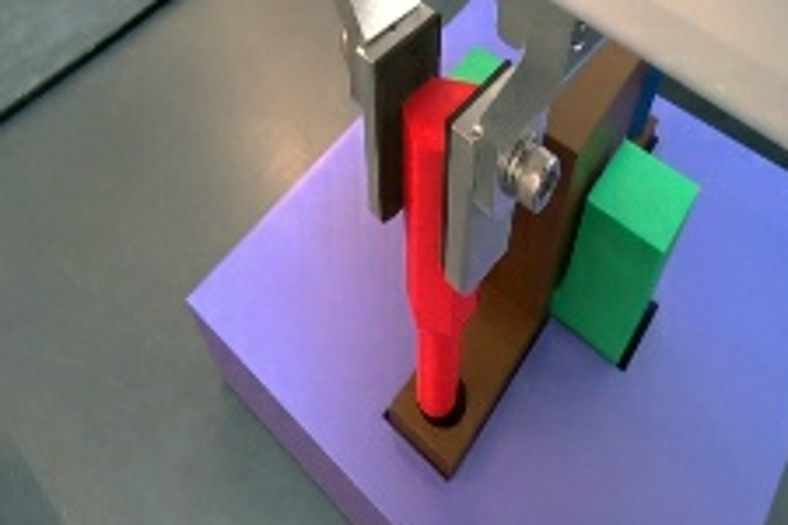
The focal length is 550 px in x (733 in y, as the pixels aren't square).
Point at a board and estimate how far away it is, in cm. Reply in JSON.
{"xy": [302, 327], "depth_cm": 23.8}
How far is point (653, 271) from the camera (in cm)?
19.0
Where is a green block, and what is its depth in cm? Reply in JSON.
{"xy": [625, 250], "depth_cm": 19.3}
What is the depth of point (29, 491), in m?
0.27
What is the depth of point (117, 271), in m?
0.32
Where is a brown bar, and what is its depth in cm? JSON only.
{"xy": [572, 141], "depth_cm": 17.0}
